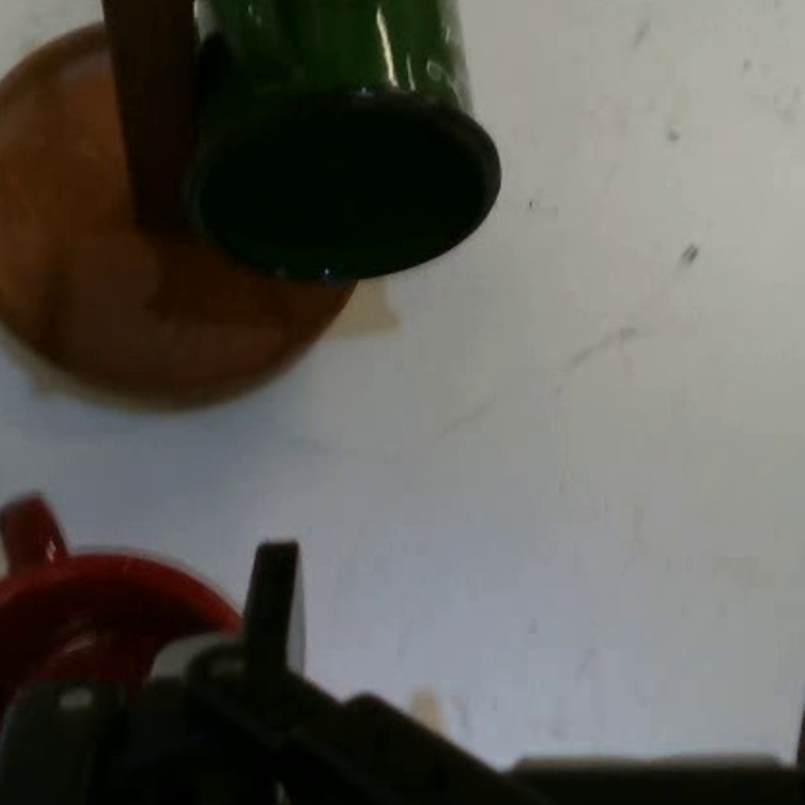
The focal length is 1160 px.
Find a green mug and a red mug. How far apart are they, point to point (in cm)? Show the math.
Green mug: at (345, 168), depth ≈ 35.2 cm
Red mug: at (70, 617), depth ≈ 34.5 cm
Difference in the image plane ≈ 15.7 cm
Depth difference = 35.2 − 34.5 = 0.7 cm
Total distance = √(difference in the image plane² + depth difference²) = √(15.7² + 0.7²) = 15.7 cm
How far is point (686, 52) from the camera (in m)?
0.475
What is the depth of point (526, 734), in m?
0.381
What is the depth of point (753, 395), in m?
0.428
